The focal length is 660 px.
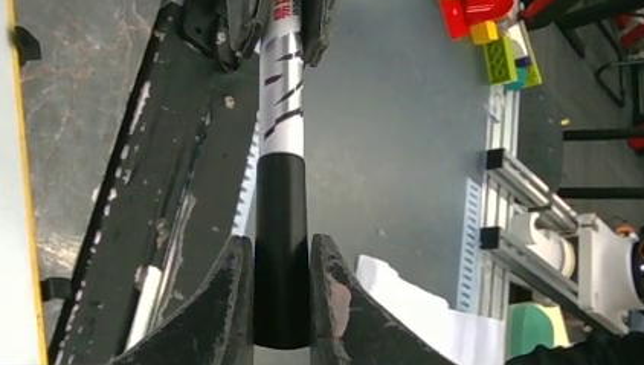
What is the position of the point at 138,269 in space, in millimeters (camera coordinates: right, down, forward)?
(-134, 63, 477)

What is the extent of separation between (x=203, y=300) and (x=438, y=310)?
2.208 feet

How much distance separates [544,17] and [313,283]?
104.4 cm

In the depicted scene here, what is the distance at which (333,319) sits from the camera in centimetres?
9.5

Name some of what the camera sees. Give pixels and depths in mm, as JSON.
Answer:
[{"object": "marker", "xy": [281, 144], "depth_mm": 144}]

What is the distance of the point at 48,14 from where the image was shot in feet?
1.476

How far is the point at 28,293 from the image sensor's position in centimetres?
37.2

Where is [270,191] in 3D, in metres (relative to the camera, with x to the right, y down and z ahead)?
(-0.011, 0.002, 0.141)

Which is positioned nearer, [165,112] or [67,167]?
[67,167]

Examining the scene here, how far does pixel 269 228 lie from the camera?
0.137m

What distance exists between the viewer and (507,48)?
36.82 inches

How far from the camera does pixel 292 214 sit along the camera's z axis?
13.9 centimetres

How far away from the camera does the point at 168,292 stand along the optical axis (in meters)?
0.492

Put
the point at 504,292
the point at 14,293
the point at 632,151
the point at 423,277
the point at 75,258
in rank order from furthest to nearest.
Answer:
the point at 632,151
the point at 504,292
the point at 423,277
the point at 75,258
the point at 14,293

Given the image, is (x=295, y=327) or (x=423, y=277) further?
(x=423, y=277)

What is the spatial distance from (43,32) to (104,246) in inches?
6.09

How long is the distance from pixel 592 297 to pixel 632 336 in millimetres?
142

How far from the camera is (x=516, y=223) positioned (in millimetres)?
917
